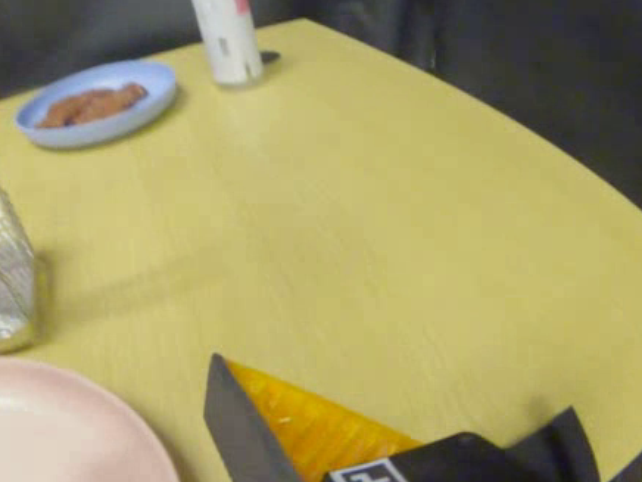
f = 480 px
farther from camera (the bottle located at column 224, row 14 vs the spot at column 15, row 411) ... the bottle located at column 224, row 14
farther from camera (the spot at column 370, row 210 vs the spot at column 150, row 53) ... the spot at column 150, row 53
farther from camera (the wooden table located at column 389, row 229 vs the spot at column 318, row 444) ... the wooden table located at column 389, row 229
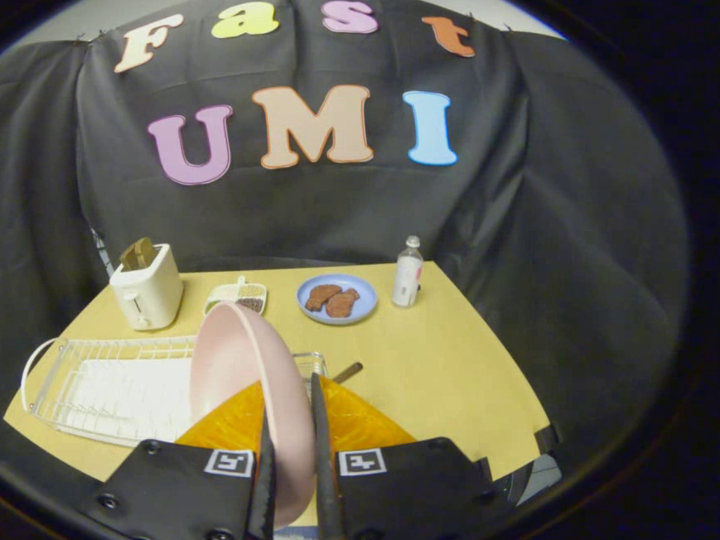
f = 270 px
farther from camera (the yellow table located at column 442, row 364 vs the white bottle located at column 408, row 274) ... the white bottle
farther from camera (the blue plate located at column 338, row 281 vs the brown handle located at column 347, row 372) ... the blue plate
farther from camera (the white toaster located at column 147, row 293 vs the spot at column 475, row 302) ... the spot at column 475, row 302
